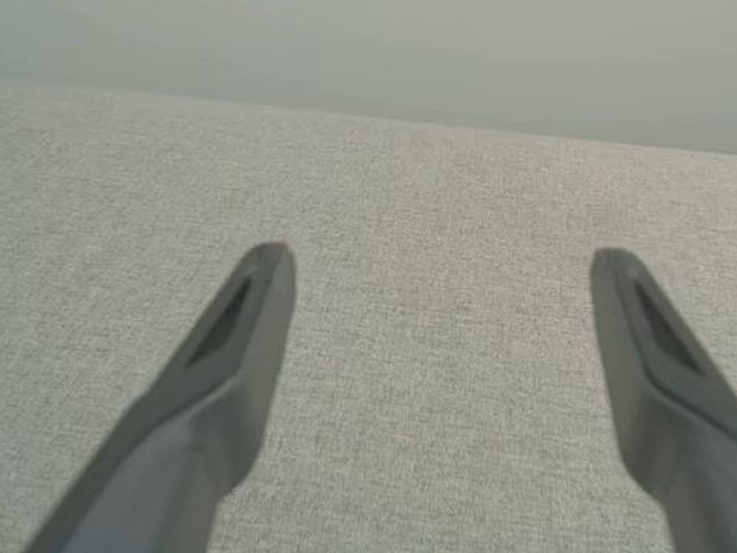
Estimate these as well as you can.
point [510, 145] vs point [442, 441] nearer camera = point [442, 441]
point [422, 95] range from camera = 68.5 cm
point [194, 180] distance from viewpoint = 38.6 cm
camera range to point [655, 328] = 9.0 cm
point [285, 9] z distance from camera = 66.0 cm
